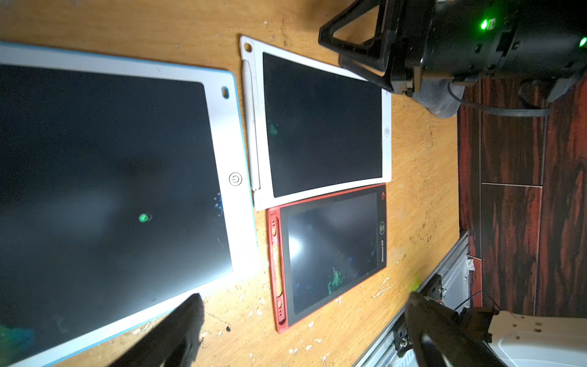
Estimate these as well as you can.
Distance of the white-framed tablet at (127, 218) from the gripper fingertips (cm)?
14.8
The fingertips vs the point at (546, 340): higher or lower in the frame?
higher
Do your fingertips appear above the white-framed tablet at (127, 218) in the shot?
no
